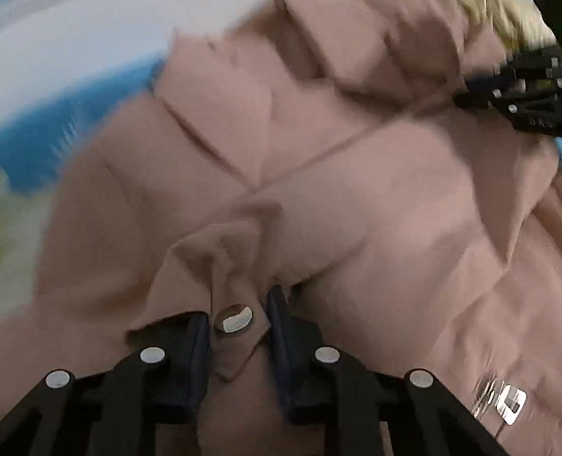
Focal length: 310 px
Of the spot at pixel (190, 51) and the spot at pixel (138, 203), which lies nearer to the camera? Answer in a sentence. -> Depth-wise, of the spot at pixel (190, 51) and the spot at pixel (138, 203), the nearer is the spot at pixel (138, 203).
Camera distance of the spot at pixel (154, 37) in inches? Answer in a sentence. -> Relative to the camera, the spot at pixel (154, 37) sits at a depth of 10.0 inches.
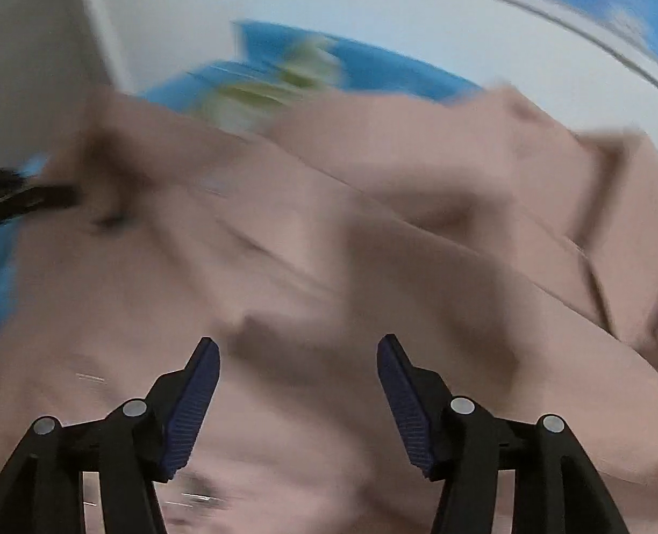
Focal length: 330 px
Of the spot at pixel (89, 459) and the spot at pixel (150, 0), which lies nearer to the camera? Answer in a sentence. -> Depth-wise, of the spot at pixel (89, 459) and the spot at pixel (150, 0), the nearer is the spot at pixel (89, 459).
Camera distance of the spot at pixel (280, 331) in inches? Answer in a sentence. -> Relative to the camera, the spot at pixel (280, 331) sits at a depth of 5.6 inches.
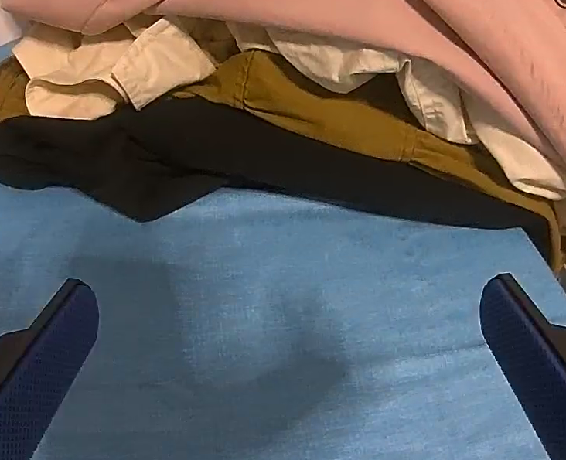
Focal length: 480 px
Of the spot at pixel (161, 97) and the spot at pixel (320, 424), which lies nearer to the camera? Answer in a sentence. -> Depth-wise, of the spot at pixel (161, 97) and the spot at pixel (320, 424), the nearer is the spot at pixel (320, 424).
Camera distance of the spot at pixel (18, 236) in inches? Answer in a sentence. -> Relative to the camera, the spot at pixel (18, 236) sits at a depth of 10.5 inches.
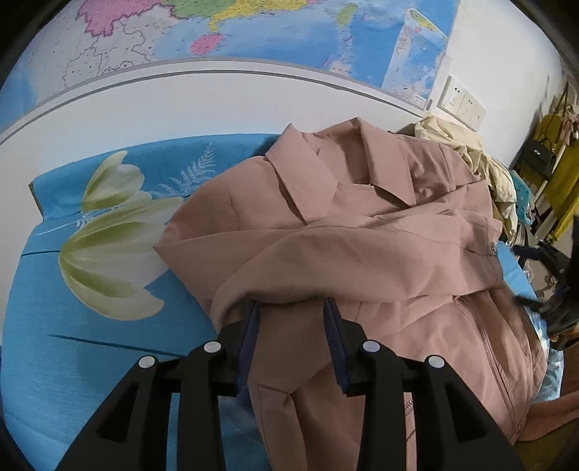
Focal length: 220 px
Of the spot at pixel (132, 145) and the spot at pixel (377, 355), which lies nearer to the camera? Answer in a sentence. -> Depth-wise, of the spot at pixel (132, 145) and the spot at pixel (377, 355), the nearer is the spot at pixel (377, 355).
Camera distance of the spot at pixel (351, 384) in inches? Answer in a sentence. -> Relative to the camera, the spot at pixel (351, 384) sits at a depth of 2.4 inches.
